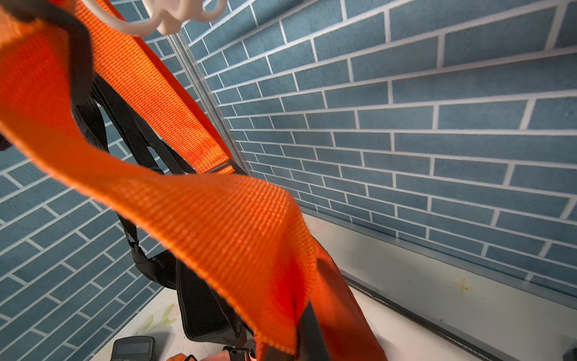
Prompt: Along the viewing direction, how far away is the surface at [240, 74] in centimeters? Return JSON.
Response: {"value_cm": 51.0}

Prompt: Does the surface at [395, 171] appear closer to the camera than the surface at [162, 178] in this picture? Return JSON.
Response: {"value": false}

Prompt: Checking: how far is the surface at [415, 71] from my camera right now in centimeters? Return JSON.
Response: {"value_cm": 28.7}

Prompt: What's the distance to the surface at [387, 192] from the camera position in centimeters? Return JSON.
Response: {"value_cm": 44.1}

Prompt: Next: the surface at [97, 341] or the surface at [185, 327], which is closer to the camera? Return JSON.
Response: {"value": "surface at [185, 327]"}

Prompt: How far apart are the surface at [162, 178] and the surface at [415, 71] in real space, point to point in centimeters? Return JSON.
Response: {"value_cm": 34.6}

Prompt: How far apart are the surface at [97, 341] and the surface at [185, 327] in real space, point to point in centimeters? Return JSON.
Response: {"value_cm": 47.1}

